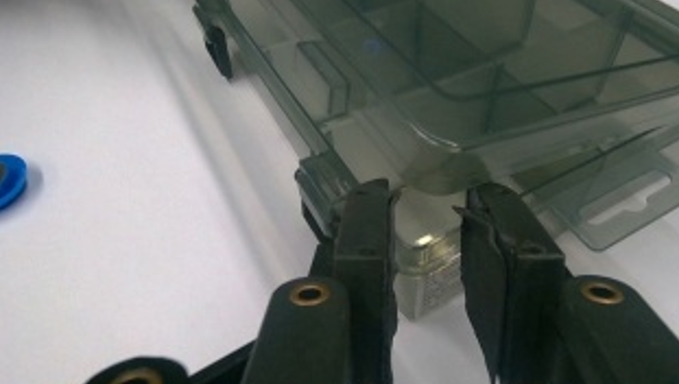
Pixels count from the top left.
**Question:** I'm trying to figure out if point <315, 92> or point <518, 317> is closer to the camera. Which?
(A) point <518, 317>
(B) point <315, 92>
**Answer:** (A)

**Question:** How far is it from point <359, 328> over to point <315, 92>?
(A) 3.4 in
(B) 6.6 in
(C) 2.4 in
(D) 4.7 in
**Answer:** (A)

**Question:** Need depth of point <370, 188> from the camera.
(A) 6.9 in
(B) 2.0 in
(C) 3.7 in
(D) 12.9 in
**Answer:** (C)

